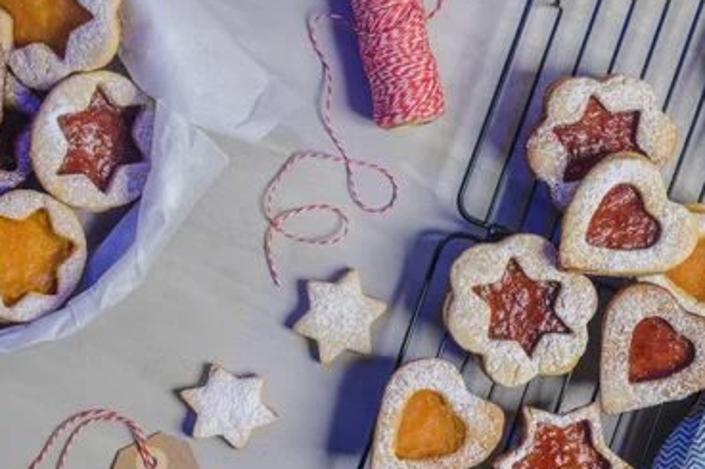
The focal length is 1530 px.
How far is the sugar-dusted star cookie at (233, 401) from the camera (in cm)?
70.2
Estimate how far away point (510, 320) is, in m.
0.69
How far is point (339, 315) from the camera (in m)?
0.70
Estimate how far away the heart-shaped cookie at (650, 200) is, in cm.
67.6
